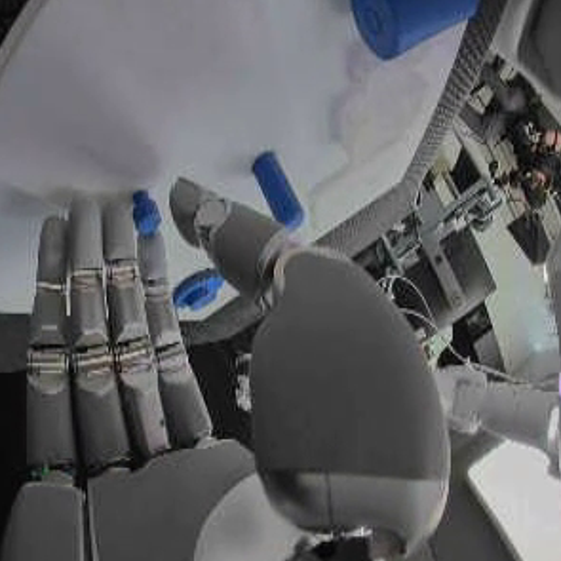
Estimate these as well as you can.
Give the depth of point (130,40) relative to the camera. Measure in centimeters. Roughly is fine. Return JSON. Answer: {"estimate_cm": 6}
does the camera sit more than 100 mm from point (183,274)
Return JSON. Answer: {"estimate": true}
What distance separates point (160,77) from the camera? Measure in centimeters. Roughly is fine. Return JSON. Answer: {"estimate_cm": 8}
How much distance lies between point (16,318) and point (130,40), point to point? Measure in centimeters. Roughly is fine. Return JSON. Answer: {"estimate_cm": 20}
